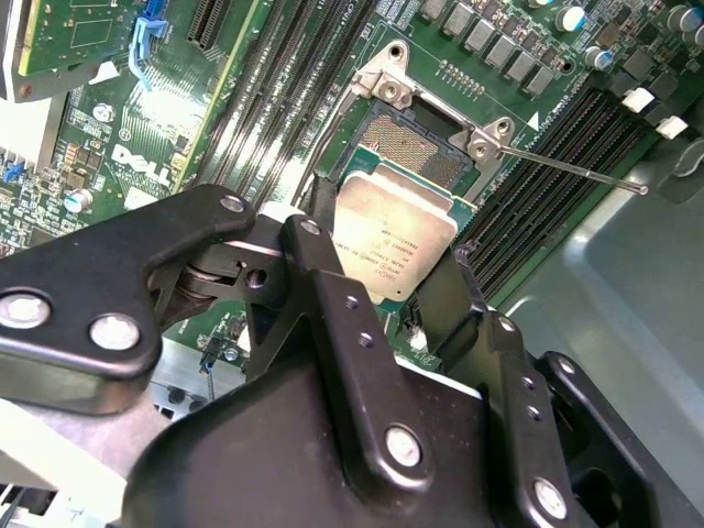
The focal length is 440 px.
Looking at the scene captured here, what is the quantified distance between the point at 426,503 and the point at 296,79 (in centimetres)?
15.8

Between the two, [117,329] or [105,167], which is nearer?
[117,329]

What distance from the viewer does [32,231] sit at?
0.210 meters

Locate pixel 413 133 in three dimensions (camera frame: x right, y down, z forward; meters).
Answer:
(0.027, -0.054, 0.185)

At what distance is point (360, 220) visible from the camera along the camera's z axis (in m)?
0.141

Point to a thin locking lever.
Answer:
[572,169]

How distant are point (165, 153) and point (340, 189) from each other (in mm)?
96

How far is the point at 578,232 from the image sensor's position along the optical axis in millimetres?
213

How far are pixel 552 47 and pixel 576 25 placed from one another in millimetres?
11

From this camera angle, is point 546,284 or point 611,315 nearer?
point 611,315

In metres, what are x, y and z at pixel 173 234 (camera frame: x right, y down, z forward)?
(-0.034, -0.005, 0.083)

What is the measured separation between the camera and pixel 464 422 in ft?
0.270

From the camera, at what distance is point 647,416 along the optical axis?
0.145 m

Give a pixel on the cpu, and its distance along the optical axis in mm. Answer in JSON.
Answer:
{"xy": [396, 232], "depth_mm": 143}

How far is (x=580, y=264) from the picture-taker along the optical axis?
0.205 metres

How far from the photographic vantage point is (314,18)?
16.3 cm

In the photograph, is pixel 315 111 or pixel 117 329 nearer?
pixel 117 329

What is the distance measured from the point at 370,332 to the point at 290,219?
4.2 centimetres

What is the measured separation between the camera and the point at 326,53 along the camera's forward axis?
16.9 centimetres
